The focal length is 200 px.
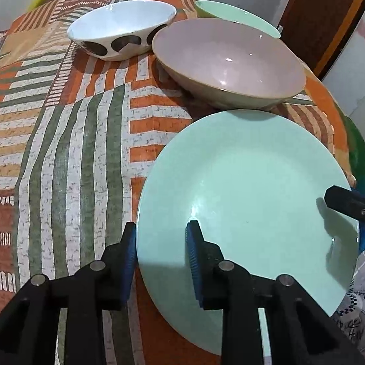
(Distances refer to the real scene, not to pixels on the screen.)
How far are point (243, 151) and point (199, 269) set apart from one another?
103 mm

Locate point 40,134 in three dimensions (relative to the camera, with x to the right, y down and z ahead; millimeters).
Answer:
(-136, -46, 156)

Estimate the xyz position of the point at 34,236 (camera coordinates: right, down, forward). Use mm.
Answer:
(-116, 45, 125)

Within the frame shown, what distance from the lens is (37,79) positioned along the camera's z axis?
187 mm

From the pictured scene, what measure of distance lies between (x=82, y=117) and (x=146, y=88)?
6.5 centimetres

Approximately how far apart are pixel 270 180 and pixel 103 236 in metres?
0.133

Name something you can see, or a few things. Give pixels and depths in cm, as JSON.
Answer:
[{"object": "patchwork tablecloth", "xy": [72, 148], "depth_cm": 15.1}, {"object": "pink bowl", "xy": [230, 59], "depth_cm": 20.6}]

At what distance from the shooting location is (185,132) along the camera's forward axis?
139 millimetres

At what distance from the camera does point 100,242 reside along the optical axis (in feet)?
0.427

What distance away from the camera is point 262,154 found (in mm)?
155

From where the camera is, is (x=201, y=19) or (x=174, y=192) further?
(x=201, y=19)

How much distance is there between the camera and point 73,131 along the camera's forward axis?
157 mm

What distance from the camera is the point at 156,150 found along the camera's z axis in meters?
0.149

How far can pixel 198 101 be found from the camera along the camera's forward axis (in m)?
0.174

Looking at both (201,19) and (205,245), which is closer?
(205,245)

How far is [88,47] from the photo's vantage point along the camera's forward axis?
173mm

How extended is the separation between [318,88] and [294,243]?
0.272m

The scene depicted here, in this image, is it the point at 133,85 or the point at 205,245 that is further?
the point at 133,85
